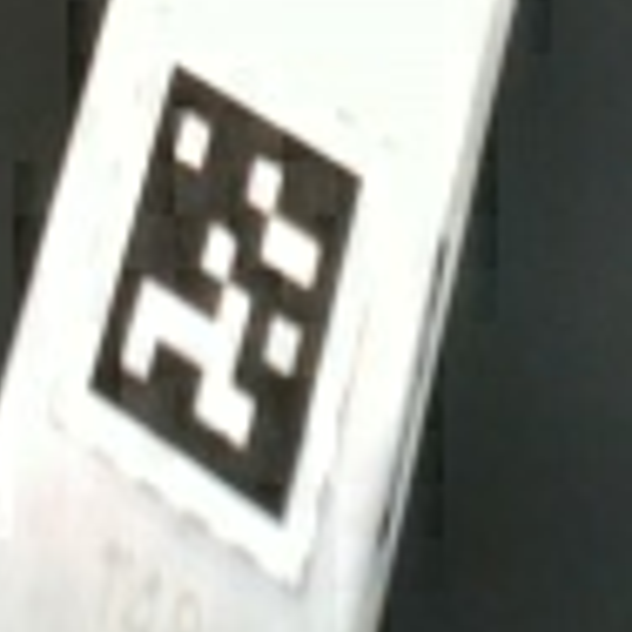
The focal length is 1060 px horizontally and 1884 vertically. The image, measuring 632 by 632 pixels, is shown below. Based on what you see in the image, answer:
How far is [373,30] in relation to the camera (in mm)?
100

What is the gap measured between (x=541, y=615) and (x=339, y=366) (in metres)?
0.042

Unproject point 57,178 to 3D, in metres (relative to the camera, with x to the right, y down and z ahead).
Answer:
(-0.034, -0.010, 0.138)

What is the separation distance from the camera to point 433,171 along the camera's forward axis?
0.097 metres

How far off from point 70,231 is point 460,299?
5.2 cm

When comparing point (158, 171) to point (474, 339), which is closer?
point (158, 171)

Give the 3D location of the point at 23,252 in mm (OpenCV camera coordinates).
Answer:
(-38, -5, 136)

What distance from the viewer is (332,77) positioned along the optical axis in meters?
0.099

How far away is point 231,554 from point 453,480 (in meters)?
0.042

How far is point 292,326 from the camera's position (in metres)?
0.096

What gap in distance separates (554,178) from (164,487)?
2.39 inches

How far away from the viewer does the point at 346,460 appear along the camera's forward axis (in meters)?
0.094

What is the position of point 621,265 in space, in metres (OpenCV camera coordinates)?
(0.037, -0.003, 0.131)

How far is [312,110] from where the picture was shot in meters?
0.099

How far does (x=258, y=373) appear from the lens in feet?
0.313

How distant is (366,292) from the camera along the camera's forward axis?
0.314 feet

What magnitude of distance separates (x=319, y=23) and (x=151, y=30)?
0.016 m

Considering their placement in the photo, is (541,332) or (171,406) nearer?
(171,406)

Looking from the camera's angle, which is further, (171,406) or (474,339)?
(474,339)

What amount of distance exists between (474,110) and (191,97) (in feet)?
0.088

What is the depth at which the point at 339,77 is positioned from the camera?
0.099 m
